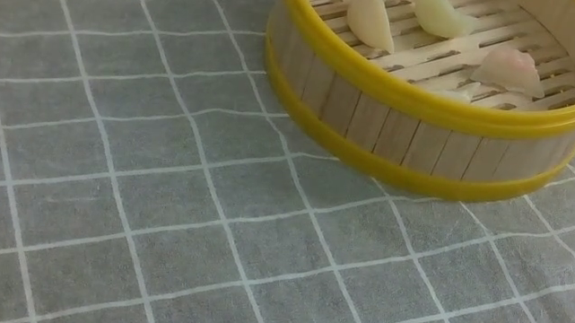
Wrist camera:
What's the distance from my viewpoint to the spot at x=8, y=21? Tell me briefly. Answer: From where the picture was taken, the spot at x=8, y=21 is about 0.491 m away.
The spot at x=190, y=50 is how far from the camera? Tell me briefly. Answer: Relative to the camera, the spot at x=190, y=50 sits at a depth of 0.517 m.
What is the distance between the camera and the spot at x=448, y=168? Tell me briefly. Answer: In this image, the depth of the spot at x=448, y=168 is roughly 0.456 m.
